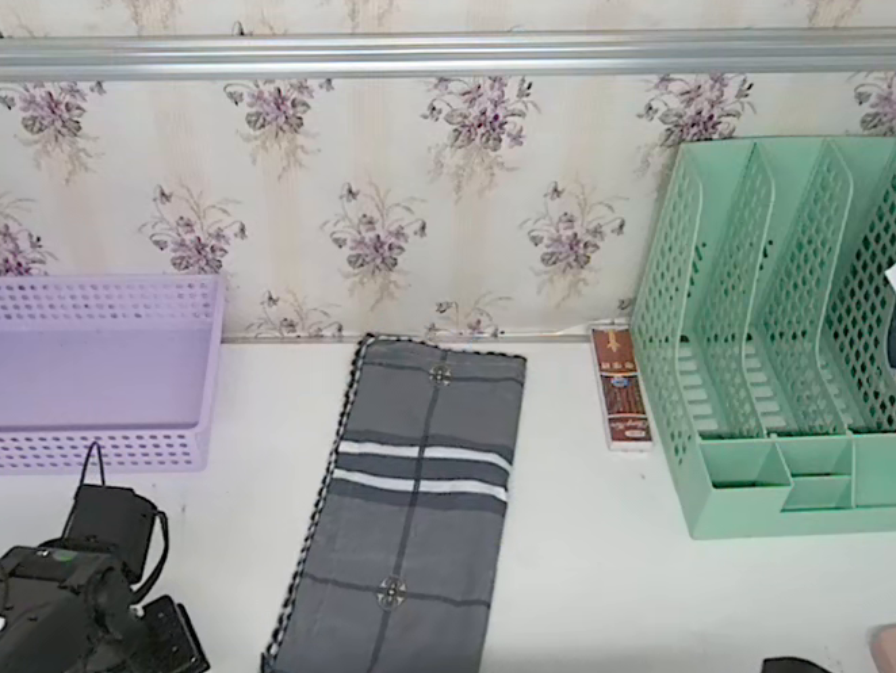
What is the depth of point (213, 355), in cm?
111.2
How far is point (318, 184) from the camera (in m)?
1.11
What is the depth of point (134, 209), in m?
1.14
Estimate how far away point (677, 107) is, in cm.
105.5
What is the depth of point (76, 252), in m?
1.16
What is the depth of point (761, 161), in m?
1.04
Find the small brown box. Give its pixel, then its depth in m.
(630, 420), 1.144 m
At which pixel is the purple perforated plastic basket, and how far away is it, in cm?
(37, 363), 123.5 cm
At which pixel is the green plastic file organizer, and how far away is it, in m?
(820, 329), 1.090 m
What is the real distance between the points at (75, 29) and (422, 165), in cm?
38.0
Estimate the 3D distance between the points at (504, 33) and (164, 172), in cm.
39.6
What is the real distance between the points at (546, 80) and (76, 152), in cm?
50.8
